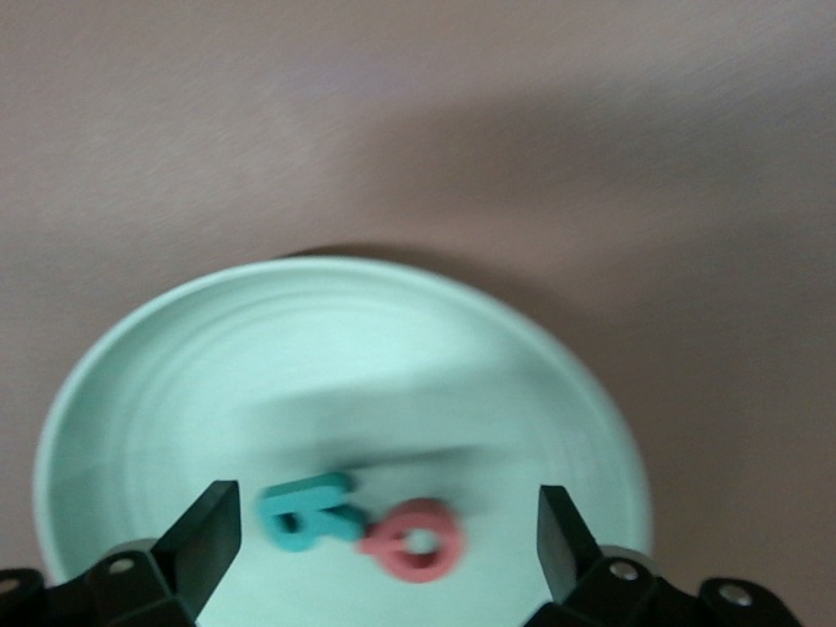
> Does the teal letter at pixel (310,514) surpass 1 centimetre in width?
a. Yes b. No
a. Yes
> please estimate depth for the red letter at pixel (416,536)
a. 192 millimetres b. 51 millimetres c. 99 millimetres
a. 192 millimetres
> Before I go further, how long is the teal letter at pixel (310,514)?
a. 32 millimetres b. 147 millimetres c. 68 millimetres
a. 32 millimetres
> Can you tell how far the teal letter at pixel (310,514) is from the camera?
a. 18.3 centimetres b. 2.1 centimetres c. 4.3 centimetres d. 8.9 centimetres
a. 18.3 centimetres
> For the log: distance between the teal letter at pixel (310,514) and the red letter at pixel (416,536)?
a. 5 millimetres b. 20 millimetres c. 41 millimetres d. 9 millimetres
c. 41 millimetres
